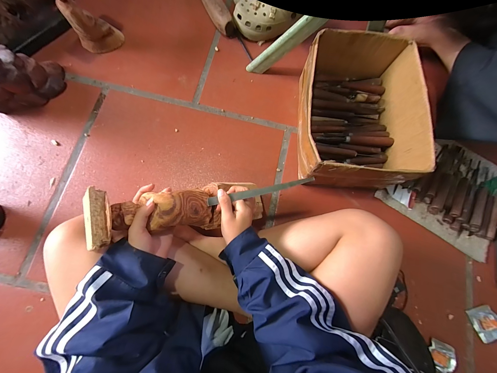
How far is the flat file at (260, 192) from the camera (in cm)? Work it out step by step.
Opposite edges: (207, 202), (312, 180)
Real span ≈ 19.3 cm
Apparent span = √((312 − 207)² + (202 − 180)²) = 107 px
Focal length ≈ 210 px
Depth = focal length × real span ÷ apparent span = 210 × 19.3 ÷ 107 = 37.9 cm
